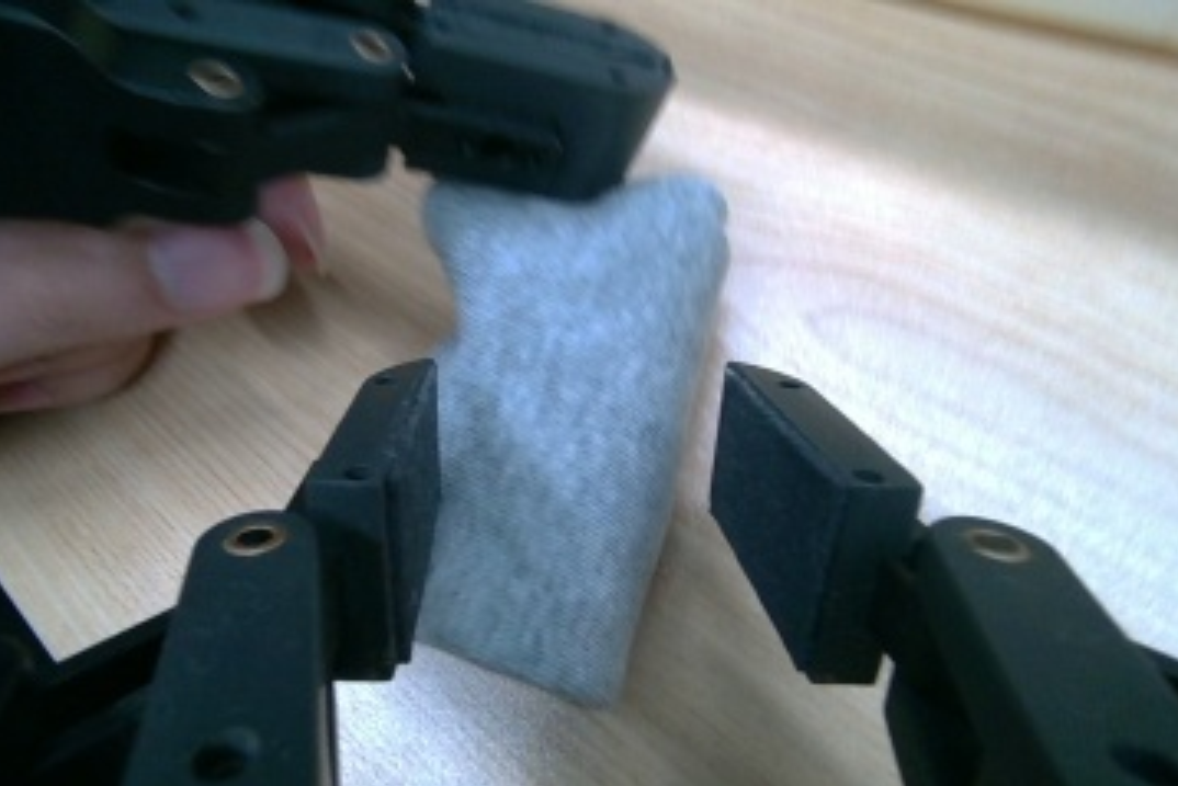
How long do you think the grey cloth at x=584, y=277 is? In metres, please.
Probably 0.07 m.

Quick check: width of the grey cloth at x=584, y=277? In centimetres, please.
My estimate is 3 cm.

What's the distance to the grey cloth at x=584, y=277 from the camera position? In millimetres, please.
I'd estimate 95 mm.

